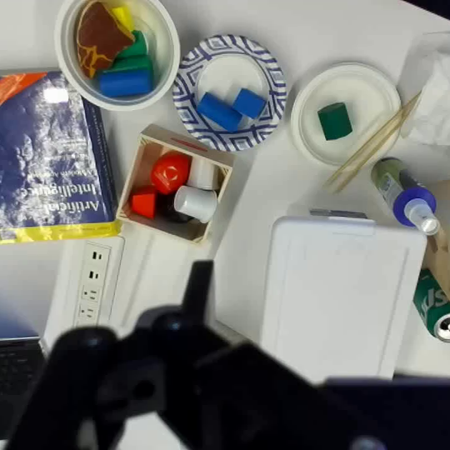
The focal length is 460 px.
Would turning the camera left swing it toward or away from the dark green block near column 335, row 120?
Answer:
away from
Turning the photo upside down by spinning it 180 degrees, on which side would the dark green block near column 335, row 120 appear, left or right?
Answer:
left
